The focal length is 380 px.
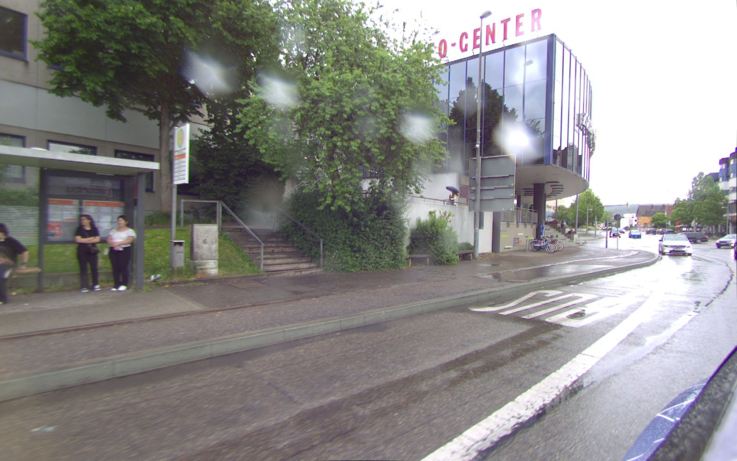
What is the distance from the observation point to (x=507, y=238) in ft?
81.1

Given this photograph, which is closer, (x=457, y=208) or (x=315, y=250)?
(x=315, y=250)

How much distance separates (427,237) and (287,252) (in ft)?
22.2

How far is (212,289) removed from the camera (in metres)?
8.71

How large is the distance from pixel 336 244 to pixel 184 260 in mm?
4501

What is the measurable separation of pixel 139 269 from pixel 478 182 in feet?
51.5

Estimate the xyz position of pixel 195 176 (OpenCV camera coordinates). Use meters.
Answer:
(-8.78, -2.51, 19.90)

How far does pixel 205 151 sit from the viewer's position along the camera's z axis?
55.5ft

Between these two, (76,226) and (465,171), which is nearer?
(76,226)

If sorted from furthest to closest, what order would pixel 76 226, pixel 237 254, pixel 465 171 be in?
pixel 465 171 > pixel 237 254 > pixel 76 226

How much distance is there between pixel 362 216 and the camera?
13.1 metres

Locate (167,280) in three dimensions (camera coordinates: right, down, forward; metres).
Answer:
(-4.47, 1.19, 8.72)

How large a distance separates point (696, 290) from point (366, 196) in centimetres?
989

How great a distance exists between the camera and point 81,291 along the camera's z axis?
24.8 ft

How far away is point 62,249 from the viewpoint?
365 inches

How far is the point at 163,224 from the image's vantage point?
14.9 metres

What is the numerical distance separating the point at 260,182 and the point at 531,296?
520 inches

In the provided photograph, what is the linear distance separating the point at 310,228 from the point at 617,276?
35.6ft

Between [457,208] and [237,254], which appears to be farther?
[457,208]

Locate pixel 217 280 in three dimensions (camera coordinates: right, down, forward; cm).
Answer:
(-360, 128, 938)

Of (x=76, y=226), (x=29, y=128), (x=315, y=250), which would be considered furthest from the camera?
(x=29, y=128)

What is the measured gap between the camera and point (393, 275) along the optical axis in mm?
11826

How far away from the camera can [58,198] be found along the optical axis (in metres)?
7.53
